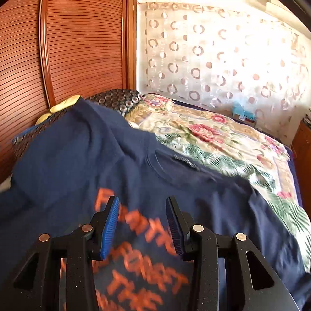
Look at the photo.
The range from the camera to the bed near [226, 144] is 87.8 centimetres.
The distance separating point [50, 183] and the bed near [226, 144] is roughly 94.0 centimetres.
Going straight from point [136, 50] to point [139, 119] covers 150.1 centimetres.
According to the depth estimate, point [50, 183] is 20.9 centimetres from the camera.
